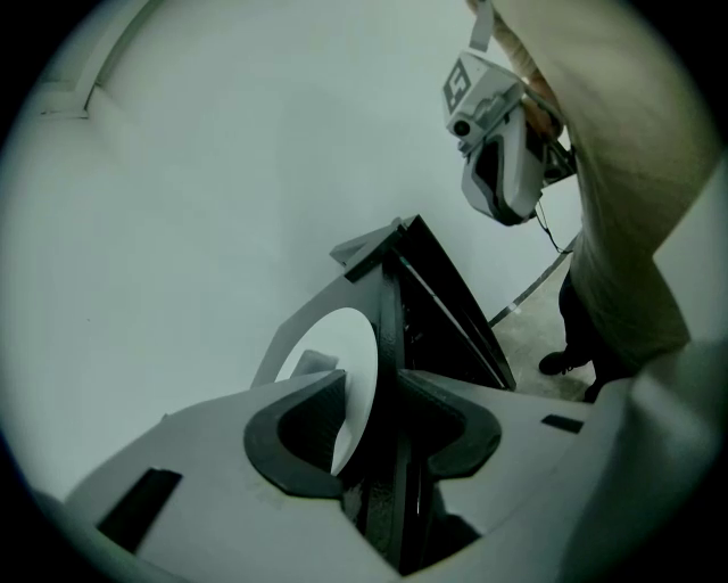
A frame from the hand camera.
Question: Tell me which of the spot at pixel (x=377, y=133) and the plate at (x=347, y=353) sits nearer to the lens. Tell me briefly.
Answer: The plate at (x=347, y=353) is closer to the camera.

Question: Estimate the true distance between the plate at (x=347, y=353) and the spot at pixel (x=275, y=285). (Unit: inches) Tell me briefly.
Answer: roughly 23 inches

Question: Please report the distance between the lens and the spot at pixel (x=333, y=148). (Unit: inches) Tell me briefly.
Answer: Estimated at 17 inches.

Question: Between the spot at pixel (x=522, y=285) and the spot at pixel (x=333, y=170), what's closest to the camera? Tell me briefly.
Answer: The spot at pixel (x=333, y=170) is closest.

